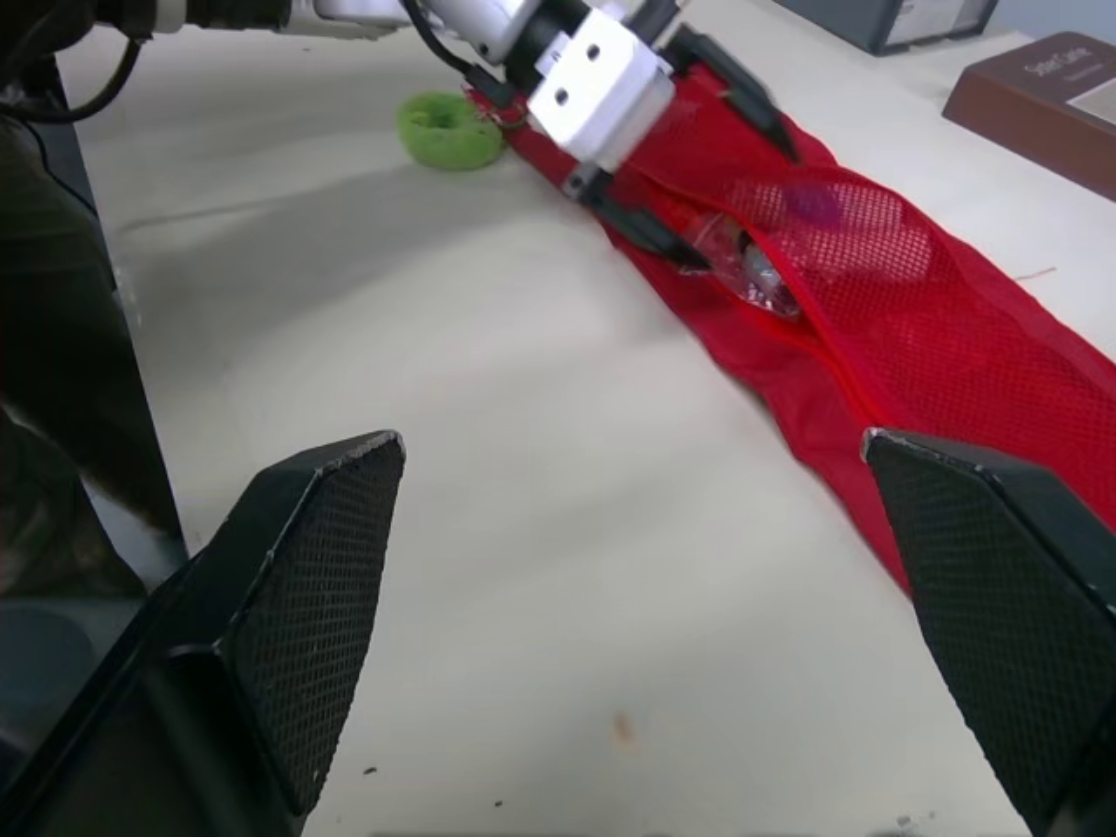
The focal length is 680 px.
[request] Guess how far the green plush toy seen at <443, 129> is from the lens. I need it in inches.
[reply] Approx. 15 in
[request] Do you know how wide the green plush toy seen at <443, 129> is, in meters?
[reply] Approx. 0.06 m
